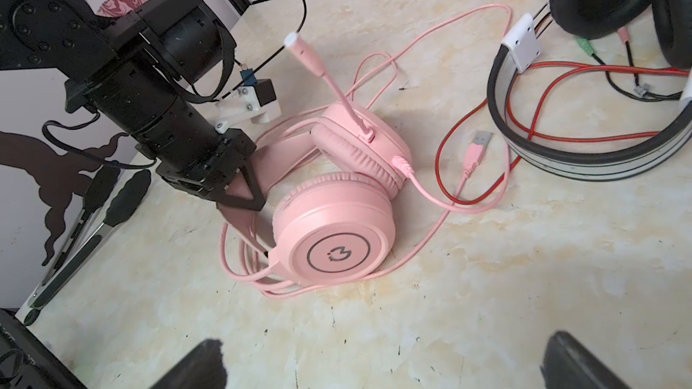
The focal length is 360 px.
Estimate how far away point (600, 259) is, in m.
0.257
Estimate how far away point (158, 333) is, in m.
0.400
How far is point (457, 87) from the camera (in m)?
0.417
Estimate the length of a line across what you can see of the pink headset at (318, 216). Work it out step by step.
Physical span ≈ 20.8 cm
Endpoints: (261, 292), (388, 125)
Span in pixels = √((388 - 261)² + (292 - 125)²) = 210 px
